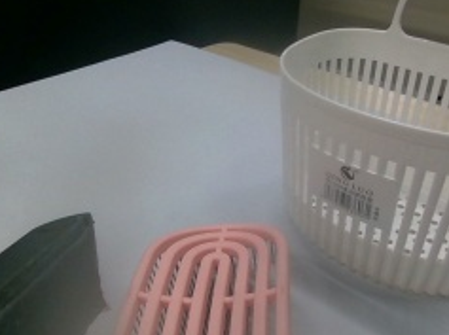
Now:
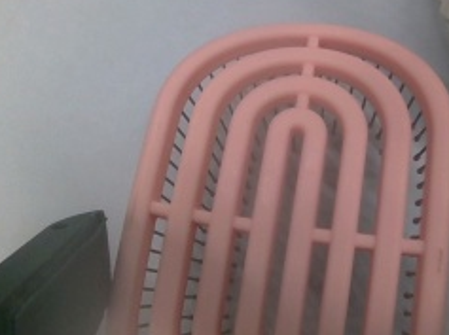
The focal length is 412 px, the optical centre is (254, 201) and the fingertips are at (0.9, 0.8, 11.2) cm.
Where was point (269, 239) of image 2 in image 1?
[201, 306]
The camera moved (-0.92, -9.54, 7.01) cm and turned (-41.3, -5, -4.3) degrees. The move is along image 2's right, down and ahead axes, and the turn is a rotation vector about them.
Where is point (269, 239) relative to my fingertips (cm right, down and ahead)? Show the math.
Match in image 1: (201, 306)
Lens distortion: small
Without the rotation = (201, 306) rotated by (41.3, 5, 4.3) degrees = (240, -12)
Disparity in y = -12 − 239 = -251 px
Pixels from centre = -12 − 201 = -213 px
Depth = (focal length × move down − pixels from centre × move ahead) / disparity = (412 × (-9.54) − (-213) × 7.01) / (-251) = (-3930.48 − (-1493.13)) / (-251) = -2437.35 / (-251) = 9.7 cm
Right of the camera = (x − centre x) × depth / focal length = (269 − 254) × 9.7 / 412 = 0.4 cm
Down from the camera = (y − centre y) × depth / focal length = (239 − 201) × 9.7 / 412 = 0.9 cm
From the fingertips = (right, down, depth) − fingertips = (0.4, 0.9, 9.7) − (0.9, 0.8, 11.2) = (-0.5, 0.1, -1.5) cm
Would closing now pinch that exact spot? yes
